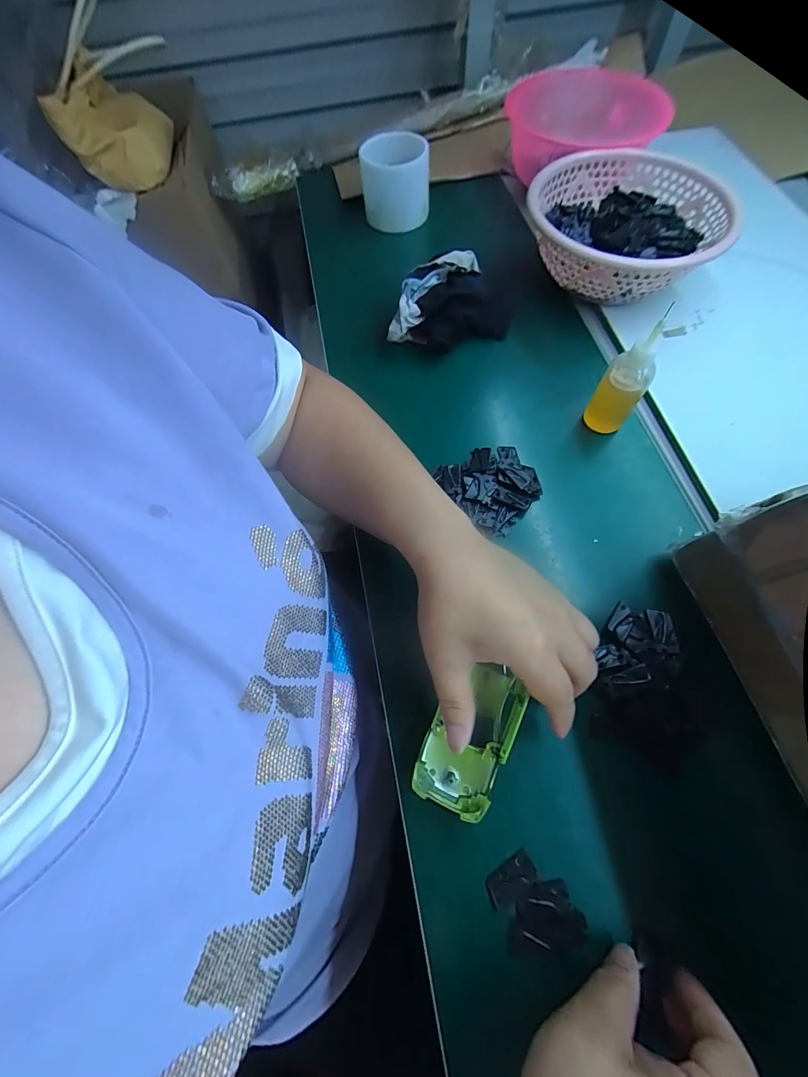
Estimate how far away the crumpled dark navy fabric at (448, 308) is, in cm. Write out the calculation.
Opposite edges: (389, 323), (509, 323)
Actual span ≈ 13.5 cm
Apparent span = 509 - 389 = 120 px
Focal length ≈ 380 px
Distance from the camera = focal length × actual span / apparent span = 380 × 13.5 / 120 = 42.8 cm
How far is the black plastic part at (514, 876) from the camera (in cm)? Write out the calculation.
Opposite edges: (489, 902), (532, 861)
Actual span ≈ 3.8 cm
Apparent span = √((532 - 489)² + (902 - 861)²) = 59 px
Distance from the camera = focal length × actual span / apparent span = 380 × 3.8 / 59 = 24.5 cm
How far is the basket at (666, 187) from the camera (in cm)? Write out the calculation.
Opposite edges: (529, 220), (740, 220)
Actual span ≈ 23.8 cm
Apparent span = 740 - 529 = 211 px
Distance from the camera = focal length × actual span / apparent span = 380 × 23.8 / 211 = 42.9 cm
